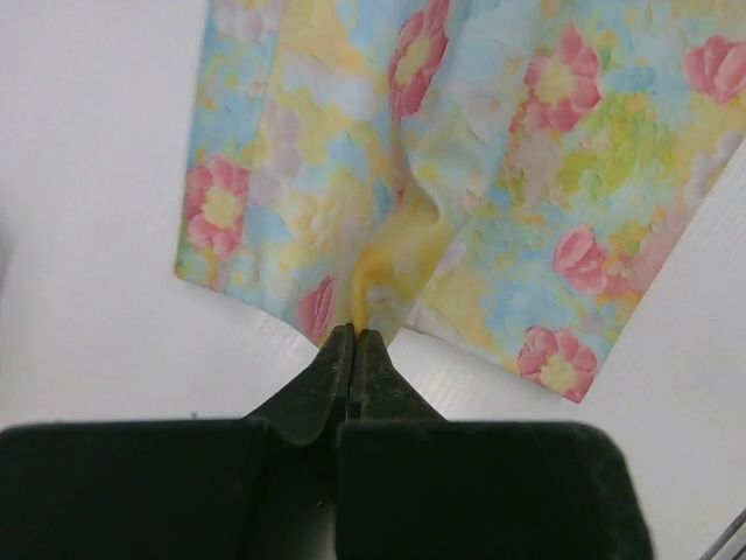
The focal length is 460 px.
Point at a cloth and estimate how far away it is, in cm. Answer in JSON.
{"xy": [480, 174], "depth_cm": 18.1}
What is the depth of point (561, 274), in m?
0.236
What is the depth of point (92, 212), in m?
0.243
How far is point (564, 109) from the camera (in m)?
0.215
